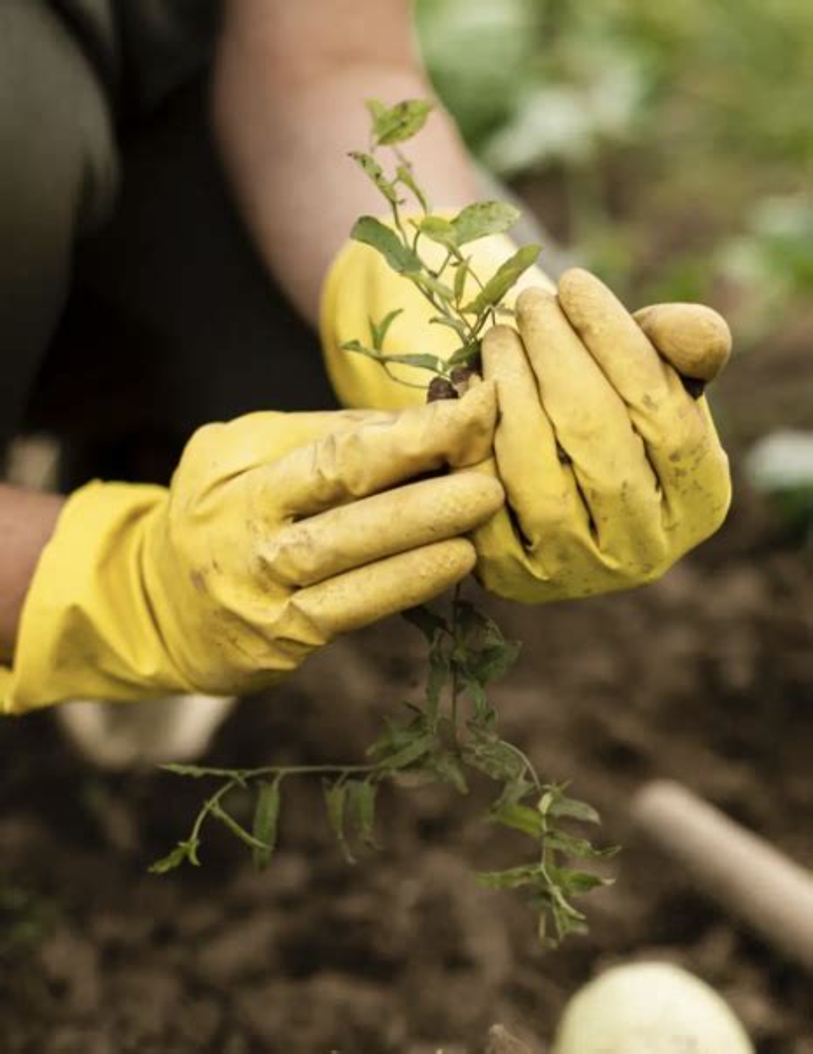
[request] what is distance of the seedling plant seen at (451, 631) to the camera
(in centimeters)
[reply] 82.3 centimeters
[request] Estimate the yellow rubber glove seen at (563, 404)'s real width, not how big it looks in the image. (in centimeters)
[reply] 11.3 centimeters
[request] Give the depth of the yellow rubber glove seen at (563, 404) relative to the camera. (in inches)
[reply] 30.9 inches
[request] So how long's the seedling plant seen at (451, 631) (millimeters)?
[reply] 305 millimeters
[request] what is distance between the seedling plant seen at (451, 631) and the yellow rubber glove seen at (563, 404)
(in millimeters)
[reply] 97 millimeters
